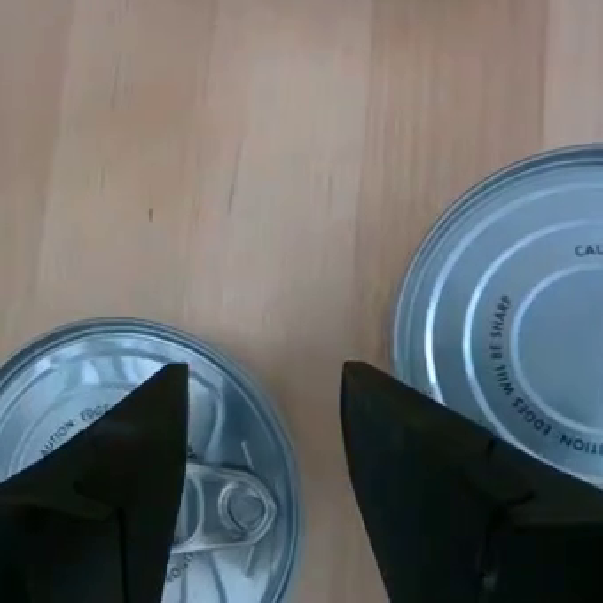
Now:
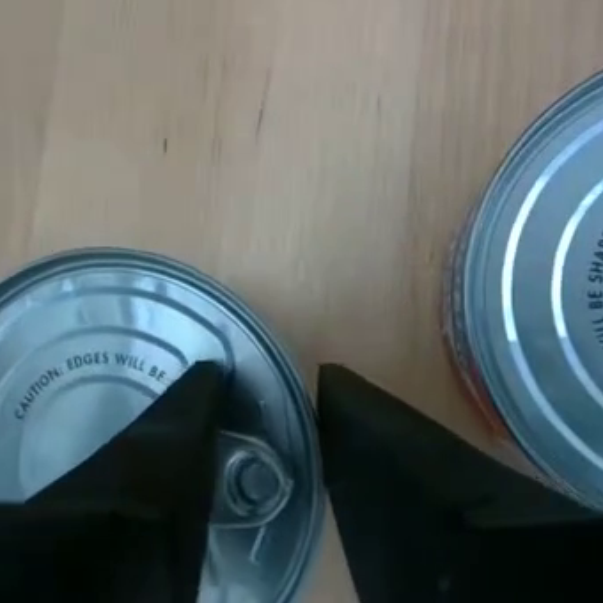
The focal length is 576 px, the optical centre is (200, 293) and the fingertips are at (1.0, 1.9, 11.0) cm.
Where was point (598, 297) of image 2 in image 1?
[498, 349]
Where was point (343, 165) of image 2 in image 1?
[300, 232]
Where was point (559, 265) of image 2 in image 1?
[468, 324]
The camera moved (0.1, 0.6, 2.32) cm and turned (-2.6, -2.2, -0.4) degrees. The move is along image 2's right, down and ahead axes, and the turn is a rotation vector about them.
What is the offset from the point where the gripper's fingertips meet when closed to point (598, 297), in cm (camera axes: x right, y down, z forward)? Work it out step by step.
In image 1: (498, 349)
Lens distortion: small
Without the rotation = (498, 349) rotated by (2.6, 2.2, 0.4) degrees = (525, 326)
Parallax in x = 525 - 598 = -73 px
Pixels from centre = 525 - 200 = 325 px
Depth = (focal length × move right - pixels from centre × move ahead) / parallax = (576 × 0.1 - 325 × 2.32) / (-73) = (57.6 - 754) / (-73) = -696.4 / (-73) = 9.5 cm
Right of the camera = (x - centre x) × depth / focal length = (598 - 200) × 9.5 / 576 = 6.6 cm
Down from the camera = (y - centre y) × depth / focal length = (297 - 293) × 9.5 / 576 = 0.1 cm
From the fingertips = (right, down, depth) - fingertips = (6.6, 0.1, 9.5) - (1.0, 1.9, 11.0) = (5.6, -1.8, -1.5) cm
Between the fingers? no
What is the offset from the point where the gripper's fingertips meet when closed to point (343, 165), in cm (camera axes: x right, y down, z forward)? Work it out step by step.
In image 1: (300, 232)
Lens distortion: small
Without the rotation = (300, 232) rotated by (2.6, 2.2, 0.4) degrees = (324, 206)
Parallax in y = 206 - 165 = 41 px
Pixels from centre = 206 - 293 = -87 px
Depth = (focal length × move down - pixels from centre × move ahead) / parallax = (576 × 0.6 - (-87) × 2.32) / 41 = (345.6 - (-201.84)) / 41 = 547.44 / 41 = 13.4 cm
Right of the camera = (x - centre x) × depth / focal length = (343 - 200) × 13.4 / 576 = 3.3 cm
Down from the camera = (y - centre y) × depth / focal length = (165 - 293) × 13.4 / 576 = -3.0 cm
From the fingertips = (right, down, depth) - fingertips = (3.3, -3.0, 13.4) - (1.0, 1.9, 11.0) = (2.3, -4.9, 2.4) cm
Between the fingers? no
